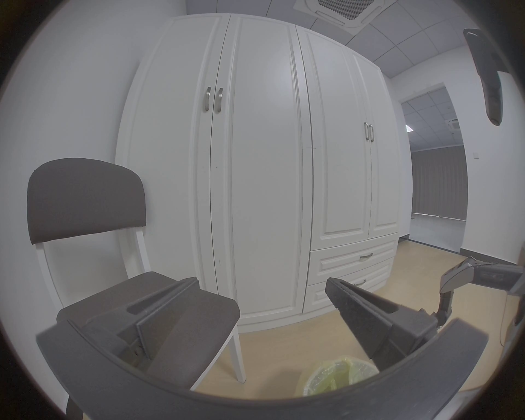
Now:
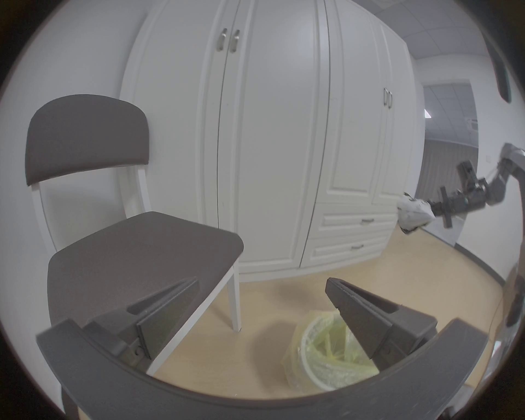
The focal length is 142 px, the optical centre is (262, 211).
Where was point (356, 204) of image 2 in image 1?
[351, 243]
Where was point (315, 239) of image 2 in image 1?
[315, 285]
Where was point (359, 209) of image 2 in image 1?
[356, 247]
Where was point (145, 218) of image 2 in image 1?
[145, 278]
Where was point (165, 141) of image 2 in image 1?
[160, 204]
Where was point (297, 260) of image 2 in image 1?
[298, 307]
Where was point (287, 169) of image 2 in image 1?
[279, 224]
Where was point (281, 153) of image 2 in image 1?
[272, 209]
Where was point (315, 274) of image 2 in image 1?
[318, 317]
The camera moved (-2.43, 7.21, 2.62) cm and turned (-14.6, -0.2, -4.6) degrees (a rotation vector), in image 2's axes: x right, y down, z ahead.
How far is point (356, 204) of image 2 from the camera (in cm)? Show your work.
In image 1: (351, 243)
Lens distortion: too large to triangulate
Depth by eye ~ 64.4 cm
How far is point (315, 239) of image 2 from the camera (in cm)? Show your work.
In image 1: (315, 285)
Lens distortion: too large to triangulate
Depth by eye ~ 66.9 cm
